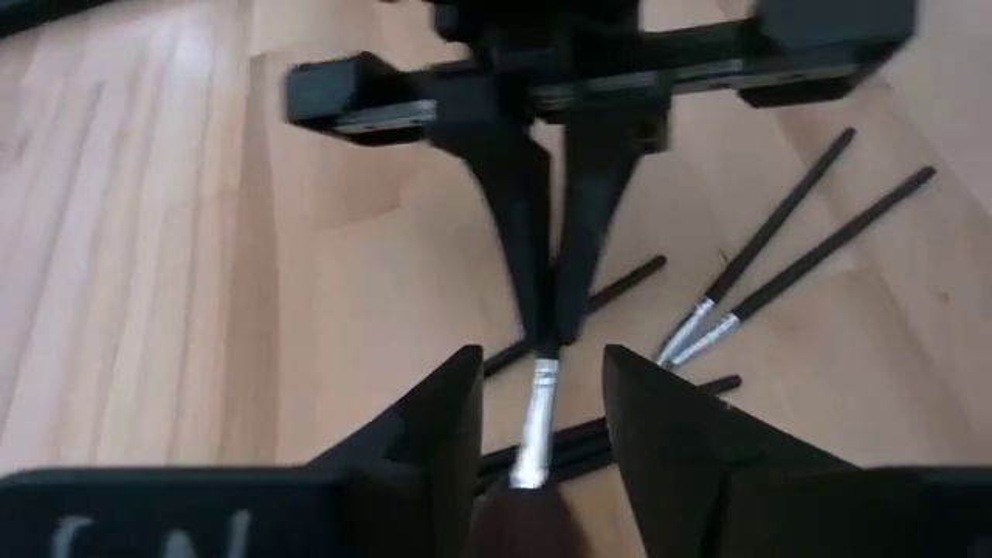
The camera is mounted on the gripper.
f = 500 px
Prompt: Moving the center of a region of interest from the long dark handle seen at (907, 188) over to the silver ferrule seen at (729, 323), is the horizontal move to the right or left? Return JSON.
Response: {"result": "left"}

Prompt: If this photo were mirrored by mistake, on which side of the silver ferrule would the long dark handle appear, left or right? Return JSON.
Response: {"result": "left"}

